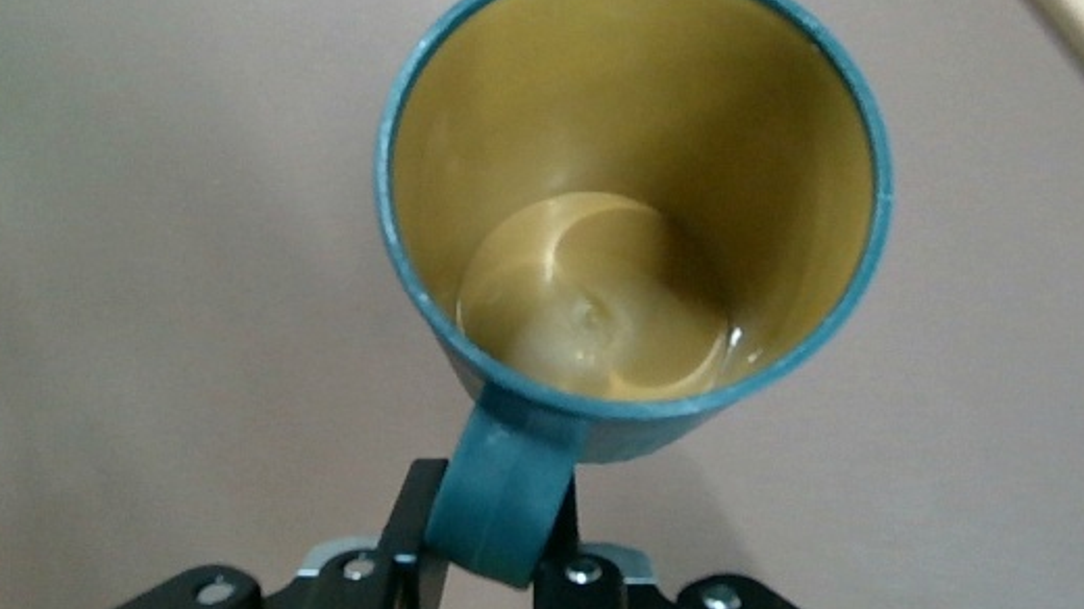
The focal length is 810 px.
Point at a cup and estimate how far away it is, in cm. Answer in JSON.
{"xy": [634, 178], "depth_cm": 18.6}
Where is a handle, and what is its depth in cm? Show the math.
Location: (520, 449)
Edges: (451, 465), (559, 508)
Apparent size = √((559 − 451)² + (508 − 465)²) = 116 px
True size ≈ 1.8 cm
Depth = focal length × true size ÷ apparent size = 810 × 1.8 ÷ 116 = 12.6 cm
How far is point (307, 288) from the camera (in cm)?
35.9
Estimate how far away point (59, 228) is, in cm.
38.2
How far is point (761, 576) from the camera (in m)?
0.31
